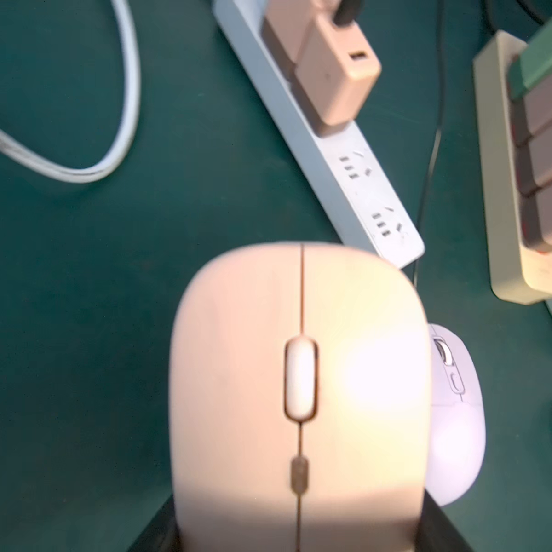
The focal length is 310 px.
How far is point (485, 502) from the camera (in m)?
0.215
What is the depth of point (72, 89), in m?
0.190
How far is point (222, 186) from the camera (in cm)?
20.5
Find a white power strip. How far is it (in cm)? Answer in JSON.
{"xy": [526, 273], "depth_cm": 23.6}
